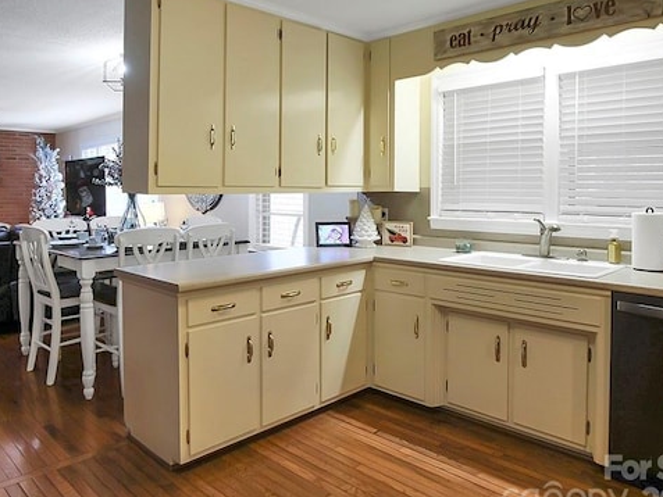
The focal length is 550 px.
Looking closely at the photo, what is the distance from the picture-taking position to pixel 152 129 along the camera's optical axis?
102 inches

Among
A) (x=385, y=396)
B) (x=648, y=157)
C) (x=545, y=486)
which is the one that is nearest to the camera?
(x=545, y=486)

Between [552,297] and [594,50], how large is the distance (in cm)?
142

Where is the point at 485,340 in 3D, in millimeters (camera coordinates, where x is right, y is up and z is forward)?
(815, -490, 2952)

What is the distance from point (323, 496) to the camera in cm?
232

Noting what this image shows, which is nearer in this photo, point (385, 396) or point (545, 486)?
point (545, 486)

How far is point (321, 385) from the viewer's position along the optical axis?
3119 millimetres

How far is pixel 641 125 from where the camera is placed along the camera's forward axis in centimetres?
292

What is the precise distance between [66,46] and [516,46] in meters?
3.11

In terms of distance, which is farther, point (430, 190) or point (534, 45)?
point (430, 190)

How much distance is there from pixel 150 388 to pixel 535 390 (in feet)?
6.20

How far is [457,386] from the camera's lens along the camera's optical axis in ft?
10.1

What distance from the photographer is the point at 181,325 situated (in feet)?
7.85

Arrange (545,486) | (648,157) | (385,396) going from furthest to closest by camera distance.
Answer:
(385,396) → (648,157) → (545,486)

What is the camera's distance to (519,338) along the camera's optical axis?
2.82 metres

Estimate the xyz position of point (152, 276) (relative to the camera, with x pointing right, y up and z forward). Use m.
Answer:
(-0.84, -0.13, 2.50)

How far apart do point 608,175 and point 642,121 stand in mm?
319

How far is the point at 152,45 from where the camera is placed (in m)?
2.57

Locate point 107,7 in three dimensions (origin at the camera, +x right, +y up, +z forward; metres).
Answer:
(-1.30, 1.40, 3.08)

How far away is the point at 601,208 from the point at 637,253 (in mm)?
430

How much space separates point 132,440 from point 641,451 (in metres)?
2.37

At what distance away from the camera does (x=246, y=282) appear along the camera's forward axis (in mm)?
2647

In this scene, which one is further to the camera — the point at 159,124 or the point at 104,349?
the point at 104,349
